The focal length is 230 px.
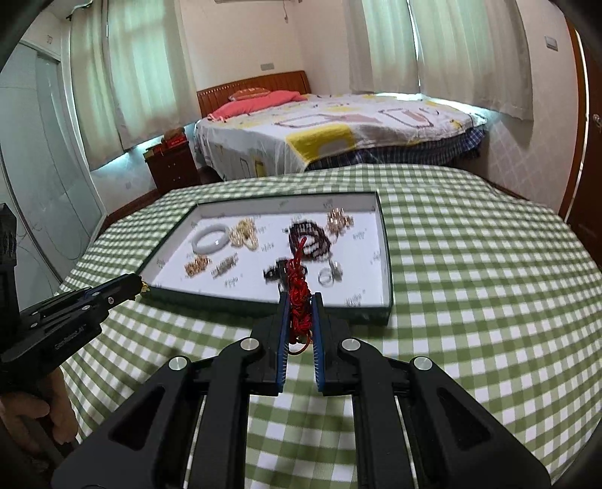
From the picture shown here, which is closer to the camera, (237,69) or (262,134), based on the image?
(262,134)

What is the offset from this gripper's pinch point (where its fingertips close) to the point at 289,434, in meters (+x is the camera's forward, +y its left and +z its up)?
(0.007, 0.011, -0.115)

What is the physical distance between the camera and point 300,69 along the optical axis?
2.363 meters

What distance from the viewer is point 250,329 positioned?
22.5 centimetres

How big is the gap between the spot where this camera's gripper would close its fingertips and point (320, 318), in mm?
39

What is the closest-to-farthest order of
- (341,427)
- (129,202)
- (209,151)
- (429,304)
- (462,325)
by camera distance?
(341,427) → (462,325) → (429,304) → (209,151) → (129,202)

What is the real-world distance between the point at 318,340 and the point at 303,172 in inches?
22.09

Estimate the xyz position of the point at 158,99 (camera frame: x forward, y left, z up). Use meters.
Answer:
(1.716, 1.470, 1.469)

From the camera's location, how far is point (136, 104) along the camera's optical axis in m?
1.589

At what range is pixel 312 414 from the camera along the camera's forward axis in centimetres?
14.8

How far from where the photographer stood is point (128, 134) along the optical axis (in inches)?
65.42

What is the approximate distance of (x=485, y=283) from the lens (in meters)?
0.209

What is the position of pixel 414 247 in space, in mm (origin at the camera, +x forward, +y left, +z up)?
(281, -149, -6)

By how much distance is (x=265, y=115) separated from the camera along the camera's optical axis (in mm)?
1270

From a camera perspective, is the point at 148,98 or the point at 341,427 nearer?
the point at 341,427

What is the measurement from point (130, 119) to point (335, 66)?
87.69 inches

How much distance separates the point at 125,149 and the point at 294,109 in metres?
1.805

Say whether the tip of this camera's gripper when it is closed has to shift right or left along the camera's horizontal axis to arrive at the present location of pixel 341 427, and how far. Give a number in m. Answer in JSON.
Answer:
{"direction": "right", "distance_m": 0.030}

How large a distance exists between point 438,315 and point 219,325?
23.2cm

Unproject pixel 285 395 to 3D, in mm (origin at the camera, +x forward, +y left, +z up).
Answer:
(165, 13, -129)

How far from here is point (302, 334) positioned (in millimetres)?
107

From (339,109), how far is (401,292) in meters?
1.065

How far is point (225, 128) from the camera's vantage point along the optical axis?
1114 millimetres

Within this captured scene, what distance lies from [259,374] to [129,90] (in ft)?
8.893

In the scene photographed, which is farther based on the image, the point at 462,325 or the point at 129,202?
the point at 129,202

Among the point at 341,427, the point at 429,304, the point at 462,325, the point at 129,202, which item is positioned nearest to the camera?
the point at 341,427

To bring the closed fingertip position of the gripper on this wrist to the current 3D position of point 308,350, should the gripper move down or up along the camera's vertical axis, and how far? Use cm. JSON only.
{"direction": "down", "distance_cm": 6.3}
